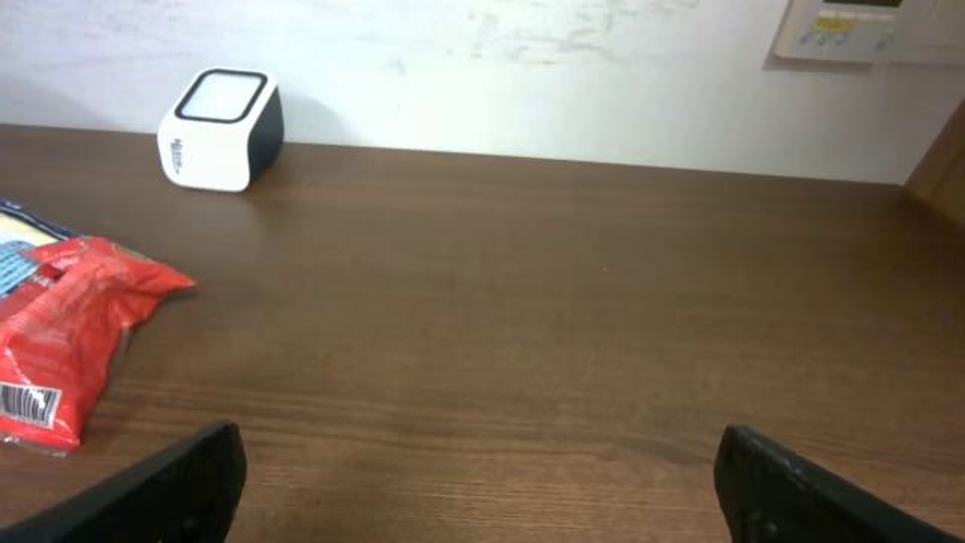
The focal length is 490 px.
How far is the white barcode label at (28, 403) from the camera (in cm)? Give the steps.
Physical size ≈ 1.9 cm
Edges: (26, 423), (30, 386)
Apparent size = sqrt((30 - 26)^2 + (423 - 386)^2) = 37 px
Distance from the camera = focal length * physical size / apparent size = 490 * 1.9 / 37 = 25.2 cm
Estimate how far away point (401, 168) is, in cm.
56.9
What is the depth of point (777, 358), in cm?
35.5
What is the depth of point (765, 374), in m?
0.34
